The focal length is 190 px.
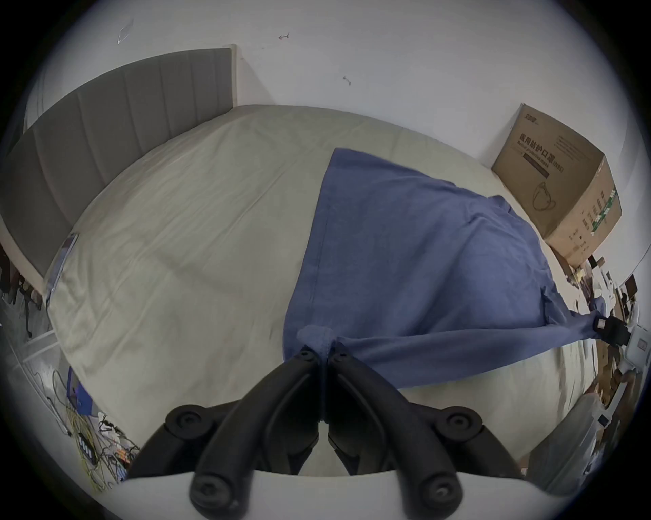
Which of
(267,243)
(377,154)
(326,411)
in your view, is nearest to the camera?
(326,411)

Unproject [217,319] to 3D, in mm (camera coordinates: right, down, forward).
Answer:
(-103, 56, 159)

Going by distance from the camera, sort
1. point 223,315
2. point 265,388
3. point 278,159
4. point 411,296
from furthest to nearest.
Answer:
point 278,159 > point 411,296 > point 223,315 > point 265,388

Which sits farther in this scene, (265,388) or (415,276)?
(415,276)

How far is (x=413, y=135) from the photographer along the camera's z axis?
0.667 metres

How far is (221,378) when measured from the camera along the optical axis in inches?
5.06

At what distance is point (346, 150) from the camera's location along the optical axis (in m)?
0.409

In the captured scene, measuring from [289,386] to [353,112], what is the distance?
1.068 metres

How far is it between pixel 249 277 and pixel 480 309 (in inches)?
11.12

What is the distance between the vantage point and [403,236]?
253 millimetres

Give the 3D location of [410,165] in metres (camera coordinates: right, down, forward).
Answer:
(0.217, -0.248, 0.428)

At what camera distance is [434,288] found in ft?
0.668

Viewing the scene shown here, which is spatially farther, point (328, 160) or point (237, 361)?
point (328, 160)

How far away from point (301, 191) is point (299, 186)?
0.049 ft

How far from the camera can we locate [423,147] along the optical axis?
57.9 centimetres

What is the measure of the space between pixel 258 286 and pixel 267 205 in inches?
5.09

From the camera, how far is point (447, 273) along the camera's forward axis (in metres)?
0.219

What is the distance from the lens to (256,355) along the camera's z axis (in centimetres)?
14.7

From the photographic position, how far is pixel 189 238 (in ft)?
0.688

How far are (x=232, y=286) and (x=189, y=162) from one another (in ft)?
1.187

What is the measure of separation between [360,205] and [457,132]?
0.965 m

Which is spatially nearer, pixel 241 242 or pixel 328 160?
pixel 241 242

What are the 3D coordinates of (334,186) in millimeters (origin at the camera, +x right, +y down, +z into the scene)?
(14, -125, 308)
